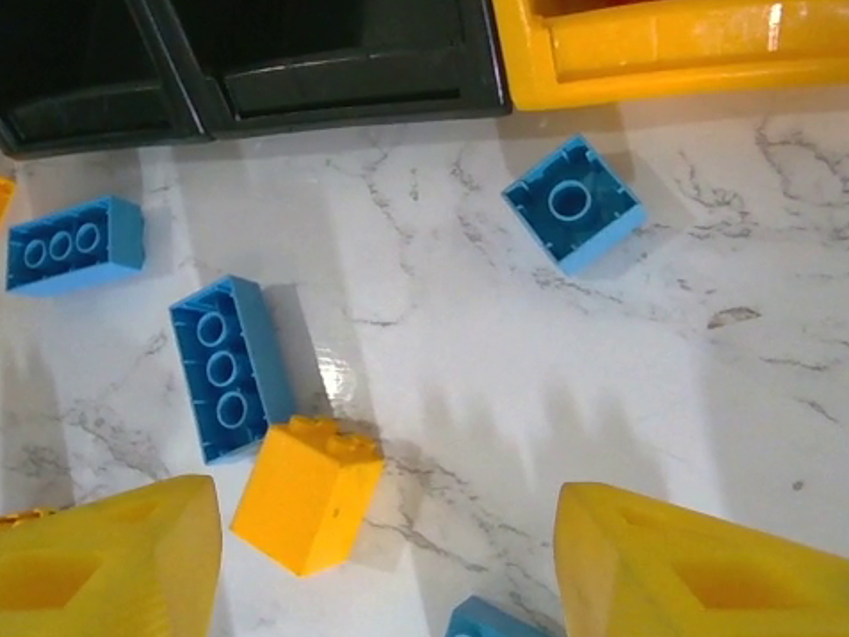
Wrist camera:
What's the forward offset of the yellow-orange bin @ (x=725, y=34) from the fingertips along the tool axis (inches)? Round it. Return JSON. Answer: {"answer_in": 5}
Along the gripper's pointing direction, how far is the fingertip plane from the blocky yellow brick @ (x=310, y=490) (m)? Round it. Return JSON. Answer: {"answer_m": 0.10}
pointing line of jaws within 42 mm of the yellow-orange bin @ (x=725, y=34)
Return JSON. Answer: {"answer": false}
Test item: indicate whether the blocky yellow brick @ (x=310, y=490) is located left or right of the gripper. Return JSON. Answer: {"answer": "left"}
